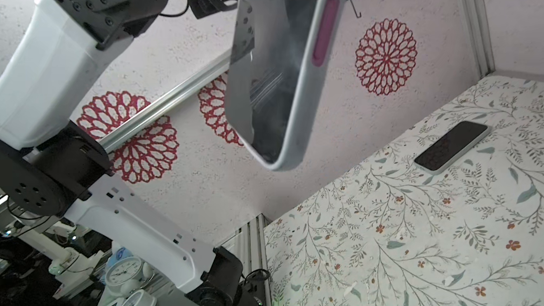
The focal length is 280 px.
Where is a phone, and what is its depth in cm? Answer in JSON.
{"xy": [465, 133], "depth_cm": 58.1}
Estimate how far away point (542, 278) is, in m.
0.334
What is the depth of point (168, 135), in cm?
66.4
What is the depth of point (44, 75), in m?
0.256
